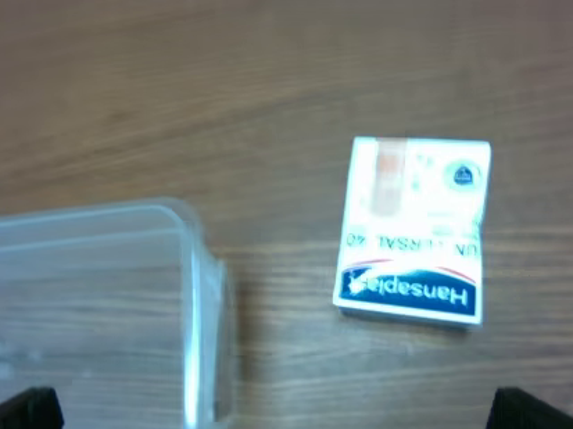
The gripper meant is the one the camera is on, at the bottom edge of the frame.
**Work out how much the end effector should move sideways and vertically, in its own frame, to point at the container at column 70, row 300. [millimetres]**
left 149 millimeters; down 103 millimeters

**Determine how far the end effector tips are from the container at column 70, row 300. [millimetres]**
281 millimeters

